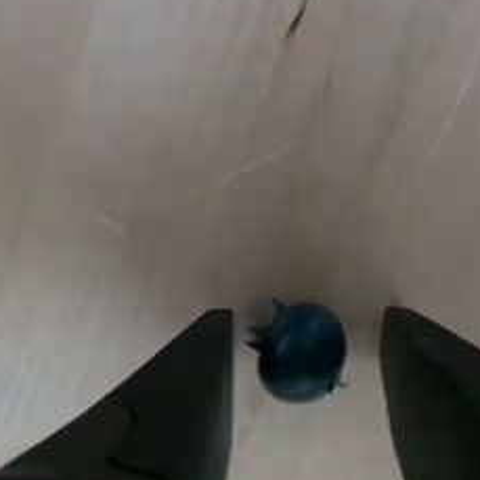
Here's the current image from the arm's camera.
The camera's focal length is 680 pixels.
Measured across, the produce comes to 0.014 m.
Along the camera's viewing axis, the produce is 0.101 m out.
